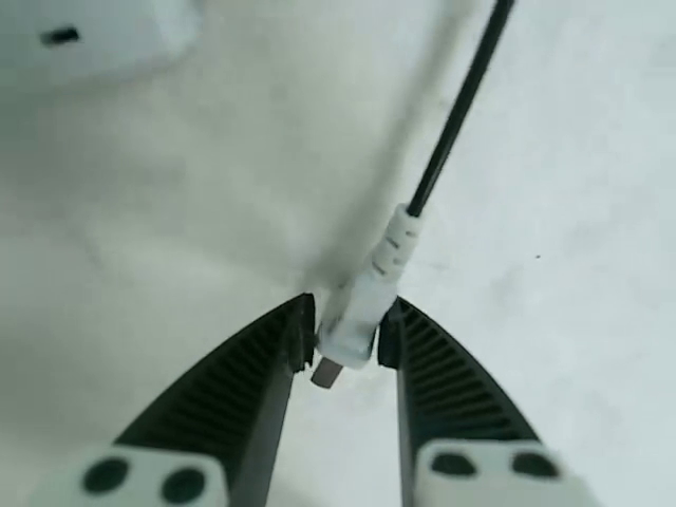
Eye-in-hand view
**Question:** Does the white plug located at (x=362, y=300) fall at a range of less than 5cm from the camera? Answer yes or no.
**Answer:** no

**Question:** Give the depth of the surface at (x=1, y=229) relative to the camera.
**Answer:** I'd estimate 12.5cm.

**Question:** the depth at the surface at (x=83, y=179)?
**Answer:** It's 11.6cm away.

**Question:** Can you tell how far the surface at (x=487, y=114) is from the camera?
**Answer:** I'd estimate 10.4cm.

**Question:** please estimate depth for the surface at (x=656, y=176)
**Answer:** I'd say 11.1cm.

